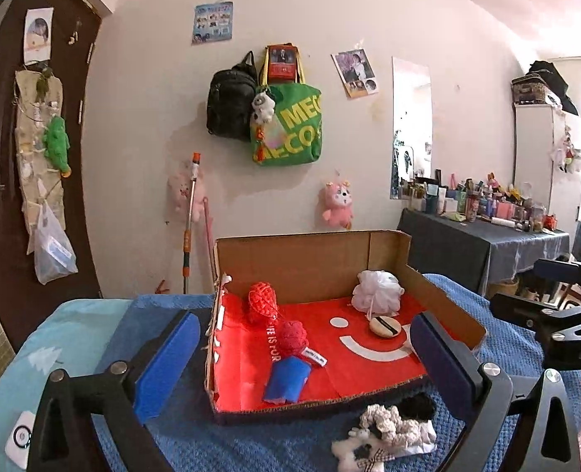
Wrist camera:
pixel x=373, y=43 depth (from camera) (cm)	110.0
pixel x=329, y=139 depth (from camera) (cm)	121.9
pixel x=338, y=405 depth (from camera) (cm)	22.4
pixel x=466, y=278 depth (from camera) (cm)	88.2
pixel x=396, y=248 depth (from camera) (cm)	48.2
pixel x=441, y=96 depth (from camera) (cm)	125.0
